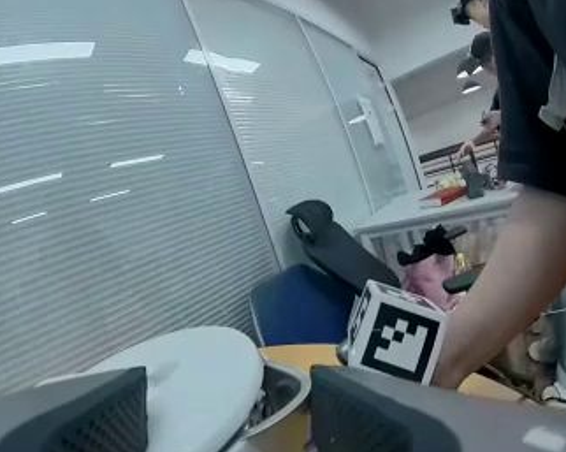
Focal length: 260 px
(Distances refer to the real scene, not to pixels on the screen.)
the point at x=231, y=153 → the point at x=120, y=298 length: 2.2 ft
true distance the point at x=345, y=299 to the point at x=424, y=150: 13.2 ft
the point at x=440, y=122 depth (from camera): 13.0 ft
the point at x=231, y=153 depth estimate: 3.4 ft
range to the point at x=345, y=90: 7.2 ft
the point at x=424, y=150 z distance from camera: 13.6 ft
